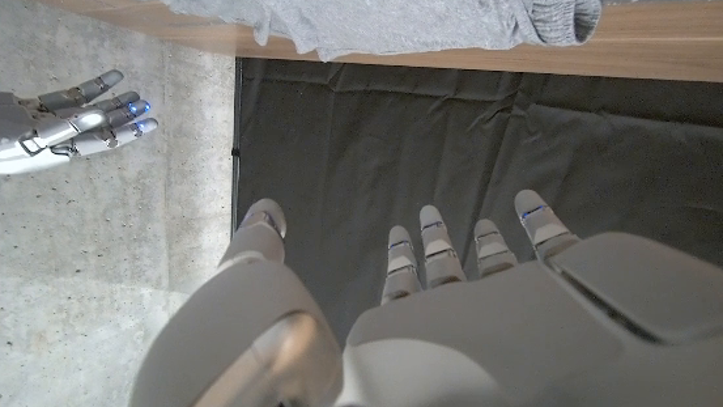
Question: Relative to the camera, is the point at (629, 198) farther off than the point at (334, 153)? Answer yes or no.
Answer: No

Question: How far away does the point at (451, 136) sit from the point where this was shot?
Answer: 56.4 centimeters

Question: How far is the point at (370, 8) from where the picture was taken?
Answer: 30.8 centimeters

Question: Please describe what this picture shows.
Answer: The picture shows a robotic hand in the foreground and another robotic hand at the left, with a grey fabric item on a wood-grain surface, a dark fabric sheet and a concrete-like surface.

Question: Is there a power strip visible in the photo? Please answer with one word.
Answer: No

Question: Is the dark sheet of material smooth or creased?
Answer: The dark sheet of material is creased.

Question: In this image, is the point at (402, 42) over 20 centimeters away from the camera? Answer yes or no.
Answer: Yes

